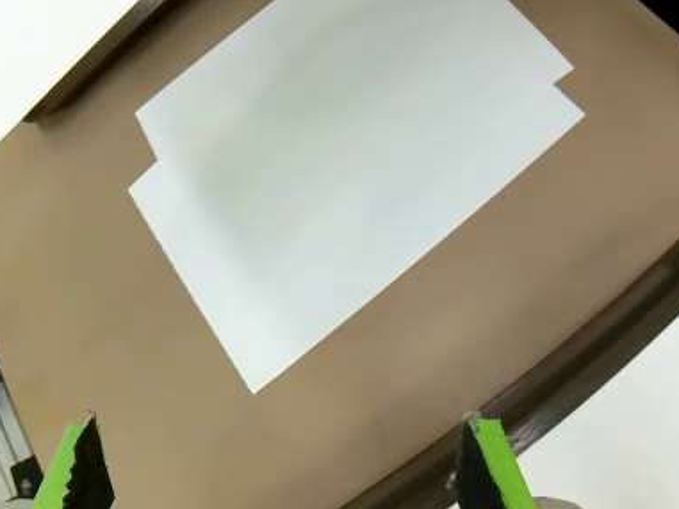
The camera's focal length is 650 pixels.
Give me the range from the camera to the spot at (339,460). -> 40.7 cm.
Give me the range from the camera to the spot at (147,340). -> 47.5 cm.
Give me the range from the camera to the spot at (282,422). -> 42.6 cm.
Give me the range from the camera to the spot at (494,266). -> 40.3 cm.
